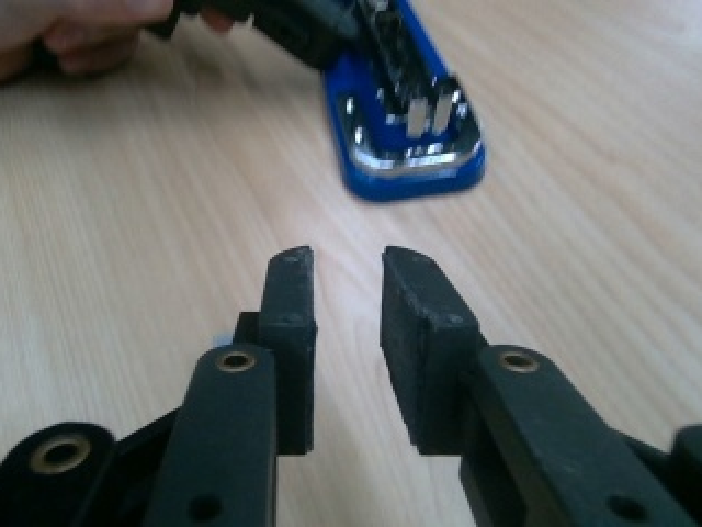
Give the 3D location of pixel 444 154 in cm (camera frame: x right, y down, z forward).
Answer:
(3.5, -4.2, 18.6)

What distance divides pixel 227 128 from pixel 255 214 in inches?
2.03

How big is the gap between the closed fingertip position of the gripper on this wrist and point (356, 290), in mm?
59

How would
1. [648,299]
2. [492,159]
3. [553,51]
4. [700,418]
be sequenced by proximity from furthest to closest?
[553,51] > [492,159] > [648,299] > [700,418]

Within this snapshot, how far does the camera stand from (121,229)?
18.3 centimetres

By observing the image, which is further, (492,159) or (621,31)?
(621,31)

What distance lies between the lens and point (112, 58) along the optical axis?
22.2 centimetres

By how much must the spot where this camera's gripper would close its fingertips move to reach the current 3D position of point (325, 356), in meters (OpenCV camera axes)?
(-0.008, 0.023, 0.047)

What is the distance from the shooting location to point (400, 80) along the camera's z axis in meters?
0.187

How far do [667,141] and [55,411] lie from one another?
0.845 feet

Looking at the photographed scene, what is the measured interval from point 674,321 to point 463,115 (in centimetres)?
10.4

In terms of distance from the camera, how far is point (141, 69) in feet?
0.768

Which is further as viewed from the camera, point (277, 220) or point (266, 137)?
point (266, 137)

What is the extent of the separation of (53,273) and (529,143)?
0.201m

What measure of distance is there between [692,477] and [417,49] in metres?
0.176

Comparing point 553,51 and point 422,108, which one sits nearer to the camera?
point 422,108

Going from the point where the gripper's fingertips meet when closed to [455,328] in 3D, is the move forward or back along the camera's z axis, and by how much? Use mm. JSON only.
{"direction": "back", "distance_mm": 39}

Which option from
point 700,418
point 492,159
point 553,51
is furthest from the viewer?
point 553,51

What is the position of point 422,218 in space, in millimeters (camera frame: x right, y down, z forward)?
(27, -17, 189)

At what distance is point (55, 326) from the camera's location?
0.161 m

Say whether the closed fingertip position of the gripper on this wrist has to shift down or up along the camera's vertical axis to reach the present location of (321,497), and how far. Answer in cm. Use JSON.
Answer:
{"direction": "down", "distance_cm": 5.9}

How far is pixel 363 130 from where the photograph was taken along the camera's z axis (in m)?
0.193

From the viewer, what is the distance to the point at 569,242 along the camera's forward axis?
0.604 ft

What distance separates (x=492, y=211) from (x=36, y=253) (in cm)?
18.0

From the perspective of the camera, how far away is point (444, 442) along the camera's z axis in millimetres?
80

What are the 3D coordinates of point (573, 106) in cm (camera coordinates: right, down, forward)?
(9.9, -7.0, 22.2)

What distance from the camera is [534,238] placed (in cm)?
18.5
